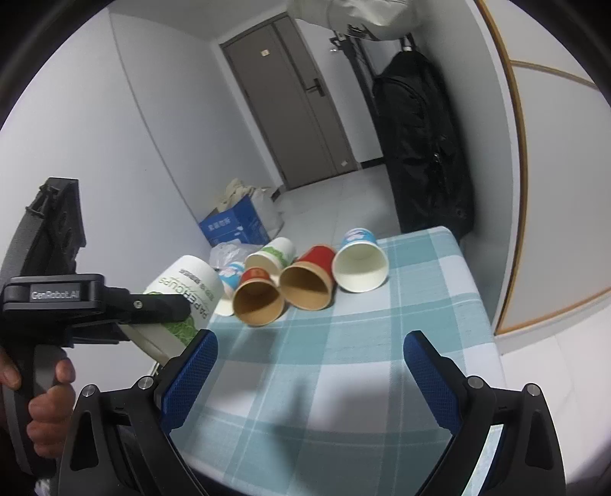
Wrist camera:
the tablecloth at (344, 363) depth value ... 23cm
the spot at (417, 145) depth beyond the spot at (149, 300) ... 23cm
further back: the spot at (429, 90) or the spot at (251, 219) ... The spot at (251, 219)
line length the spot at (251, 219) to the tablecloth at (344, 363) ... 129cm
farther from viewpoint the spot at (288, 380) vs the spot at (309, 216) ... The spot at (309, 216)
